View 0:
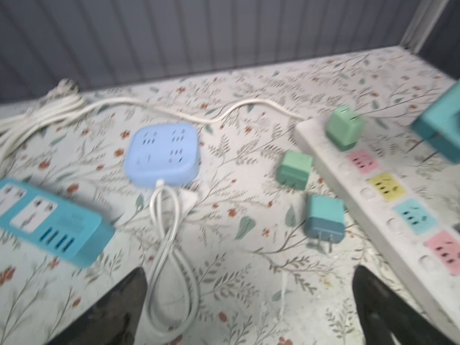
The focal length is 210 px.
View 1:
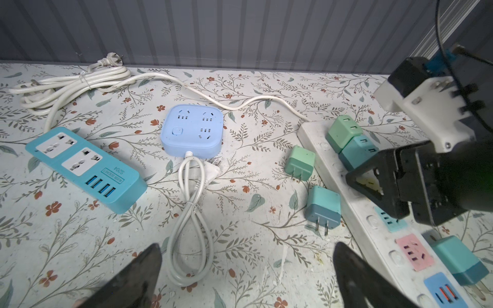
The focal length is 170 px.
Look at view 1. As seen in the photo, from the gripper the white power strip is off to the right.
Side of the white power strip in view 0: right.
